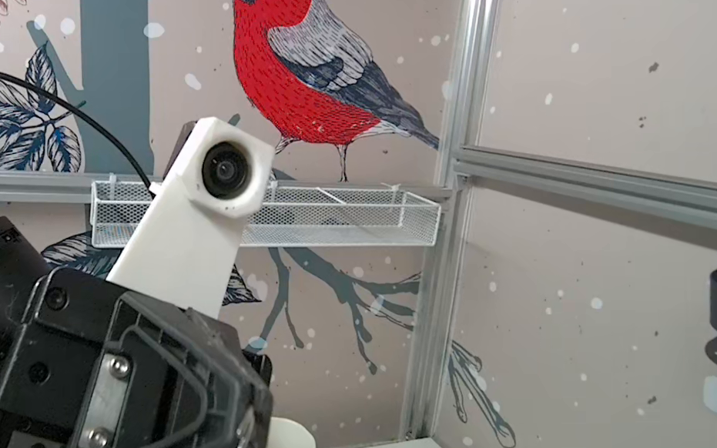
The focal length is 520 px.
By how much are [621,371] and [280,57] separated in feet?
1.74

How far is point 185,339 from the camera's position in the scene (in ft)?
0.46

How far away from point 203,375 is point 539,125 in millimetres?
705

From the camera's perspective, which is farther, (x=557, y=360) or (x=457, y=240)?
(x=457, y=240)

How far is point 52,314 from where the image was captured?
0.15 meters

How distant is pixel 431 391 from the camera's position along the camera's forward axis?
92.1 centimetres

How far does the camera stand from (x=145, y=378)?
15.5 centimetres

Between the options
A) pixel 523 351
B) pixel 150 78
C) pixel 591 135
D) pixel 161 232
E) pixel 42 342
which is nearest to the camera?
pixel 42 342

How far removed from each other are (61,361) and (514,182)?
0.67 metres

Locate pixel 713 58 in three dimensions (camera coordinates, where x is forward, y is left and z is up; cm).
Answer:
(61.6, -32.8, 15.3)

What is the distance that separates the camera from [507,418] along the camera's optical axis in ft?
2.68

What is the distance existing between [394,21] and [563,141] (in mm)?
262

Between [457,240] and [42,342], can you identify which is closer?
[42,342]

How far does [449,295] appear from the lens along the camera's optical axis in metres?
0.89

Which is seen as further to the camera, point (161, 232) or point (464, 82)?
point (464, 82)

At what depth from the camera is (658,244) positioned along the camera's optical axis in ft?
2.16

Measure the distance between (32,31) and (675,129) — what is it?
70.3 centimetres

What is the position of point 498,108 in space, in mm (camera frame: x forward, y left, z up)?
(817, -185, 155)

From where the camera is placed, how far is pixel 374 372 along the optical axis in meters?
0.89

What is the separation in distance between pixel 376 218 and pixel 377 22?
0.848 ft

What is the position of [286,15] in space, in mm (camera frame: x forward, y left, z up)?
(686, 98, 260)

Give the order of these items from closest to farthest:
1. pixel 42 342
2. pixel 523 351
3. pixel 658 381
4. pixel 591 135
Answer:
pixel 42 342 → pixel 658 381 → pixel 591 135 → pixel 523 351

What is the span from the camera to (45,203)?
566mm
